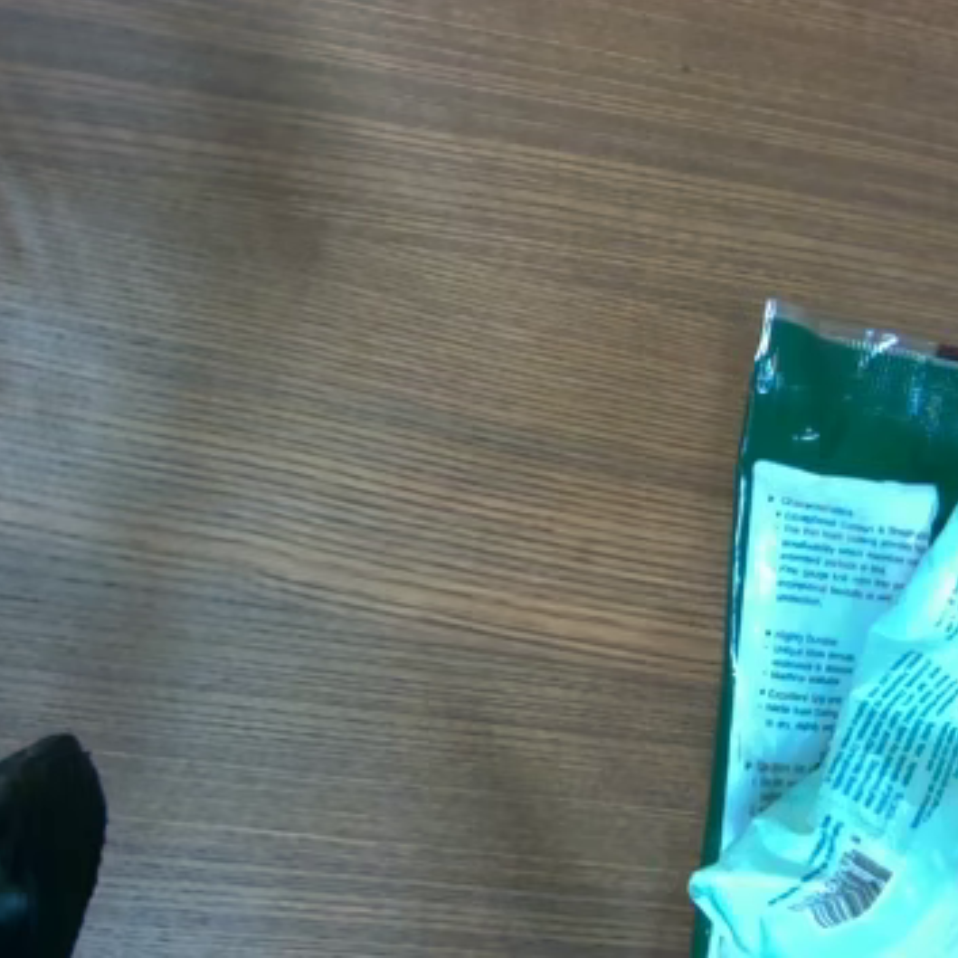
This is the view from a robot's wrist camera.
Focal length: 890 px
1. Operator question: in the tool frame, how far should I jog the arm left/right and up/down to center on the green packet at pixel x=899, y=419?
right by 9.6 centimeters; down by 2.4 centimeters
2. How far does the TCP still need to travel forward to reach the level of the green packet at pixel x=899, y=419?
about 16.0 centimeters
